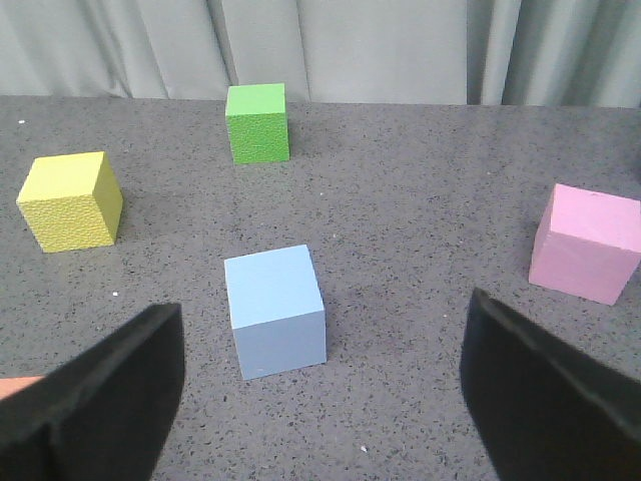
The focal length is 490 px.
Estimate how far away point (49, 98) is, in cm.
65.7
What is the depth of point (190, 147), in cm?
56.0
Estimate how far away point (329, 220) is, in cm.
46.4
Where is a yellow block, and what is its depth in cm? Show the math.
Position in the image: (69, 200)
Opposite edges: (19, 208), (122, 195)
Size in the image = √((122 - 19)² + (208 - 195)²) = 104 px
True size ≈ 9.1 cm
Depth = focal length · true size / size in the image = 490 · 9.1 / 104 = 42.9 cm
